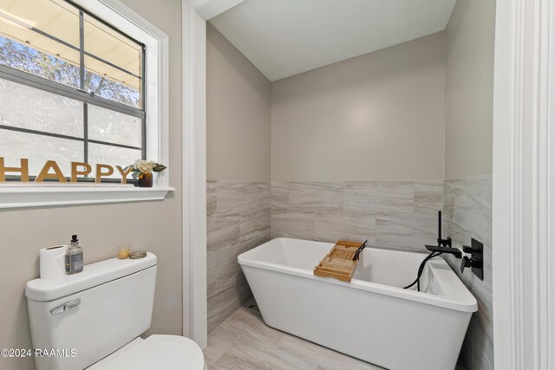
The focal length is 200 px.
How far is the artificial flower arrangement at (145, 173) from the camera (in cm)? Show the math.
Edges: (123, 168), (167, 168)
Physical size ≈ 26.3 cm
Size in the image = 167 - 123 = 44 px
Depth = focal length · physical size / size in the image = 200 · 26.3 / 44 = 119.5 cm
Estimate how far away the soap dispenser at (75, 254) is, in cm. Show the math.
Edges: (74, 234), (73, 273)
Physical size ≈ 17.4 cm
Size in the image = √((74 - 73)² + (273 - 234)²) = 39 px
Depth = focal length · physical size / size in the image = 200 · 17.4 / 39 = 89.2 cm
